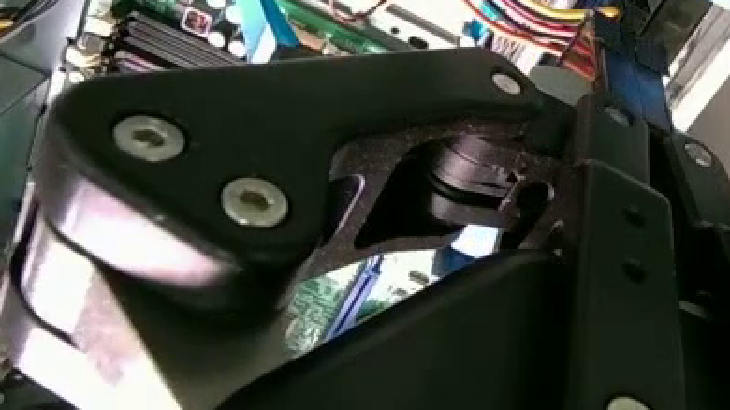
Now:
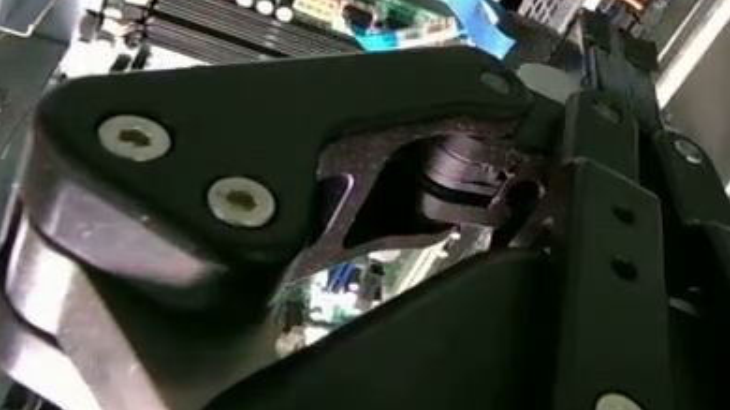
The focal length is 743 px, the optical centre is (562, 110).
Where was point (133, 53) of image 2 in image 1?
hidden
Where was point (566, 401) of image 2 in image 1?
on the gripper
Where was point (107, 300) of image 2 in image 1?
on the gripper
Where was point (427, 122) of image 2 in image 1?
on the gripper
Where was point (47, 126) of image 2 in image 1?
on the gripper
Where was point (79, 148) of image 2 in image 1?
on the gripper
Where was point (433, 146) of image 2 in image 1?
on the gripper
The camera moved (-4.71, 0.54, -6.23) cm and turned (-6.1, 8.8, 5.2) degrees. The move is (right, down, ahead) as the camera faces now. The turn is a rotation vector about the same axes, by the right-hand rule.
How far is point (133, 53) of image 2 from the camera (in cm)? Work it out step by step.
In image 1: hidden, so can't triangulate
Depth: about 36.1 cm
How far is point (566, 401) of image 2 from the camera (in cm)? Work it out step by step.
In image 1: it moves with the camera, so can't triangulate
Depth: about 6.3 cm
